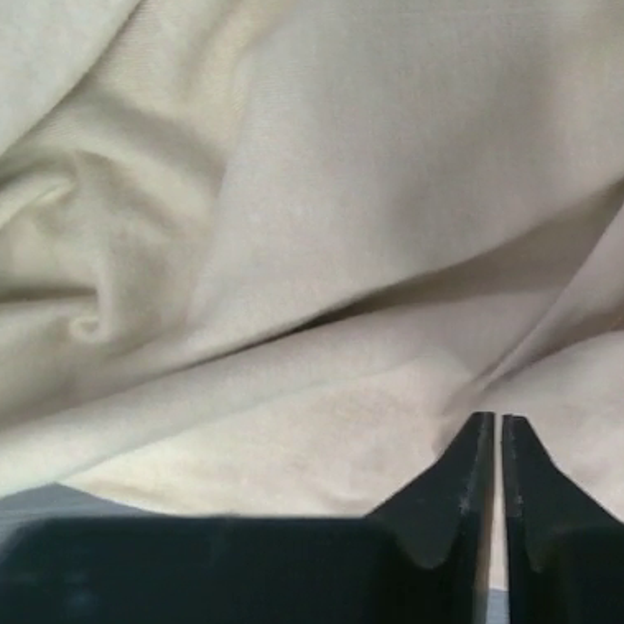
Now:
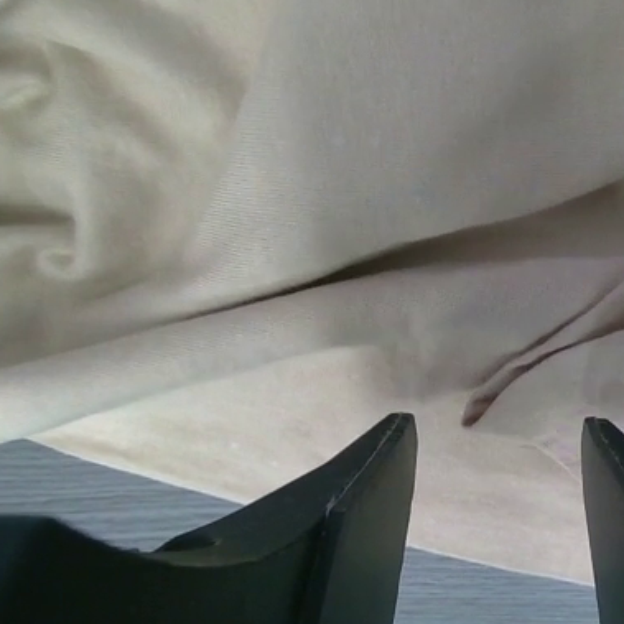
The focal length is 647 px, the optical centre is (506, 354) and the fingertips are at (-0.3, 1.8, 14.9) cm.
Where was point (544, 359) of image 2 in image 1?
[494, 386]
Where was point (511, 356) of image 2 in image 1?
[464, 385]
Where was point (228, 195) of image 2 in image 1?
[214, 261]
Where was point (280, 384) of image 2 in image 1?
[277, 422]
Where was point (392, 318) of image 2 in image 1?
[357, 357]
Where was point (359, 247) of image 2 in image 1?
[326, 297]
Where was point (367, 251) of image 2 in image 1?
[333, 300]
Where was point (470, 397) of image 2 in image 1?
[436, 425]
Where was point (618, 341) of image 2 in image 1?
[553, 363]
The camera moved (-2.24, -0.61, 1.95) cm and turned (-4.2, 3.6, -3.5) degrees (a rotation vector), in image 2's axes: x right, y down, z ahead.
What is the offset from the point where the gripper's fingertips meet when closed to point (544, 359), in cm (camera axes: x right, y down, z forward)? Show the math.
Match in image 1: (494, 386)
Lens distortion: small
With the camera's turn undone = (494, 386) rotated by (4.2, -3.6, 3.5) degrees = (453, 337)
Shift in x = 453 − 544 = -91 px
Pixels from centre = 453 − 506 = -53 px
Depth = (focal length × move right − pixels from centre × move ahead) ÷ shift = (647 × (-2.24) − (-53) × 1.95) ÷ (-91) = (-1449.28 − (-103.35)) ÷ (-91) = -1345.93 ÷ (-91) = 14.8 cm
Right of the camera = (x − centre x) × depth ÷ focal length = (544 − 506) × 14.8 ÷ 647 = 0.9 cm
Down from the camera = (y − centre y) × depth ÷ focal length = (359 − 354) × 14.8 ÷ 647 = 0.1 cm
From the fingertips = (right, down, depth) − fingertips = (0.9, 0.1, 14.8) − (-0.3, 1.8, 14.9) = (1.2, -1.7, -0.1) cm
If I closed now, would that point be between the fingertips? maybe
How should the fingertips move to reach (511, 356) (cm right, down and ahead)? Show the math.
Match in image 1: (464, 385)
Lens distortion: small
With the camera's turn undone = (464, 385) rotated by (4.2, -3.6, 3.5) degrees = (423, 334)
Shift in x = 423 − 511 = -88 px
Pixels from centre = 423 − 506 = -83 px
Depth = (focal length × move right − pixels from centre × move ahead) ÷ shift = (647 × (-2.24) − (-83) × 1.95) ÷ (-88) = (-1449.28 − (-161.85)) ÷ (-88) = -1287.43 ÷ (-88) = 14.6 cm
Right of the camera = (x − centre x) × depth ÷ focal length = (511 − 506) × 14.6 ÷ 647 = 0.1 cm
Down from the camera = (y − centre y) × depth ÷ focal length = (356 − 354) × 14.6 ÷ 647 = 0.0 cm
From the fingertips = (right, down, depth) − fingertips = (0.1, 0.0, 14.6) − (-0.3, 1.8, 14.9) = (0.4, -1.8, -0.3) cm
If I closed now, would that point be between the fingertips? maybe
